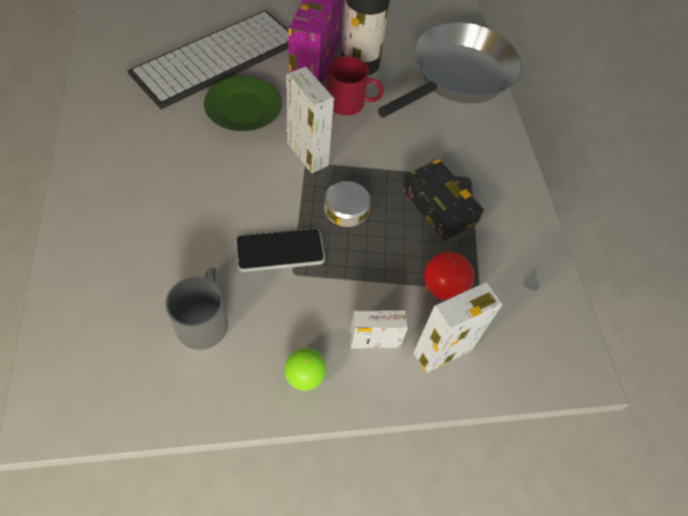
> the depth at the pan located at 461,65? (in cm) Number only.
133
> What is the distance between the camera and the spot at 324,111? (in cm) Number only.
101
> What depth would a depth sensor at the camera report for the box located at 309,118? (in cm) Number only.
102
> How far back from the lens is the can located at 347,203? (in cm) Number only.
105
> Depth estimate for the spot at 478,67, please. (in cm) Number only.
133
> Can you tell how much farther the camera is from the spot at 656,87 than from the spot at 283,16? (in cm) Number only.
101
